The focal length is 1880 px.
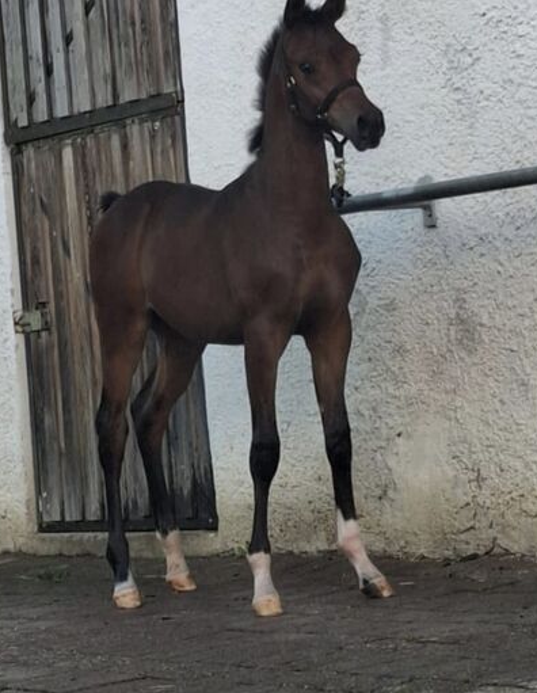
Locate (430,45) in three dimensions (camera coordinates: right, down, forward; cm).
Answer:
(71, -132, 822)

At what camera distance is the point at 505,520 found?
7945 millimetres

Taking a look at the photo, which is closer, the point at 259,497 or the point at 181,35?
the point at 259,497

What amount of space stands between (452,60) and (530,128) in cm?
57

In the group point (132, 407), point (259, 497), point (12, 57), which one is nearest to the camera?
point (259, 497)

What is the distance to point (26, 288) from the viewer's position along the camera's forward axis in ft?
34.5

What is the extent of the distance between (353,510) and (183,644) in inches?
44.9

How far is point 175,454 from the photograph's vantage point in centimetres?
962

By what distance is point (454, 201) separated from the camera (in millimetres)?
8112

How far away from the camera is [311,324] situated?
754 cm

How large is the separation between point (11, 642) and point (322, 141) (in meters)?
2.30

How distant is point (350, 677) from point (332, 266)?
7.24 ft

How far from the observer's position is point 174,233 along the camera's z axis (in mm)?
8095

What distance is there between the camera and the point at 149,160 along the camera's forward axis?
9.67 meters

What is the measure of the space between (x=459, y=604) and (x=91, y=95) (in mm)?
4111

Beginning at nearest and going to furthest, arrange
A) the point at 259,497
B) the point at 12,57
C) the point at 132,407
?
the point at 259,497
the point at 132,407
the point at 12,57

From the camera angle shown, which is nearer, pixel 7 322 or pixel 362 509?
pixel 362 509

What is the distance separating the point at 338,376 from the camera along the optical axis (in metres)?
7.55

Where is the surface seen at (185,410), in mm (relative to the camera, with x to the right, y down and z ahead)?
(-425, 325, 9571)

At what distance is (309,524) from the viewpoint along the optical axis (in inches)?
349

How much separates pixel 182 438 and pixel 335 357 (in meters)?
2.20

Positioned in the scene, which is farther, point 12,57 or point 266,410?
point 12,57

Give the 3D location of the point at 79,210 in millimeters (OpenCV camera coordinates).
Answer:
(-1019, -730, 10115)
